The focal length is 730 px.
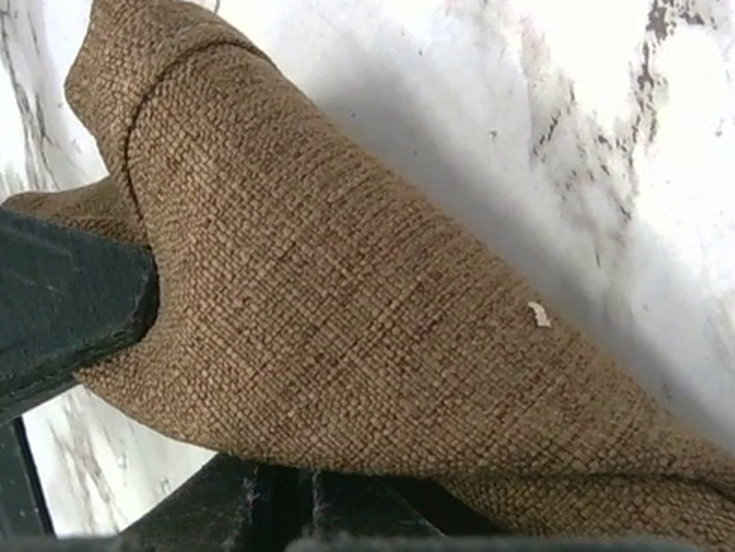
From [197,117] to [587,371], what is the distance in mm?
61

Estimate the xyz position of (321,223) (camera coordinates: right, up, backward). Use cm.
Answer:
(-0.6, 0.7, -9.3)

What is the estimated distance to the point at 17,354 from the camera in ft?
0.33

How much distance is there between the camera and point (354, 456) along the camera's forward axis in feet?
0.29

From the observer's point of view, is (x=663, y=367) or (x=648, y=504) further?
(x=663, y=367)

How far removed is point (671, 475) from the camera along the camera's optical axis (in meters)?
0.09

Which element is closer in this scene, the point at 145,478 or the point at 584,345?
the point at 584,345

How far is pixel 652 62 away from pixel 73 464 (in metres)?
0.25

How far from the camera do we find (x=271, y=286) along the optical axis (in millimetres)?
92

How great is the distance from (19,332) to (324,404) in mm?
48

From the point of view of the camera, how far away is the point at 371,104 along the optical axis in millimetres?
137

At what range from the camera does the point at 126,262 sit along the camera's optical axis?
4.22 inches

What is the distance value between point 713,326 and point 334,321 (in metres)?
0.05

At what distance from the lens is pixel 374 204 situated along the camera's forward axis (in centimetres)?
9.6

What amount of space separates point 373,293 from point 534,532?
3.5 centimetres

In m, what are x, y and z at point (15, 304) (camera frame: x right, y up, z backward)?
(-0.052, -0.004, -0.104)

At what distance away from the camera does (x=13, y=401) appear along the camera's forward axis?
10.7cm

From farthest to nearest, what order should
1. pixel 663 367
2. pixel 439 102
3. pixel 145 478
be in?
pixel 145 478
pixel 439 102
pixel 663 367

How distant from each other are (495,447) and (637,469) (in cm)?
1.7

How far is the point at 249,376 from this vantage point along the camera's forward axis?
9.1cm

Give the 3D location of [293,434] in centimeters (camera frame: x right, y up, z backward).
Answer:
(-0.9, -2.0, -9.0)

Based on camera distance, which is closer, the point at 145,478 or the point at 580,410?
the point at 580,410

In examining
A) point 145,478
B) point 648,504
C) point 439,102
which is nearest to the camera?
point 648,504
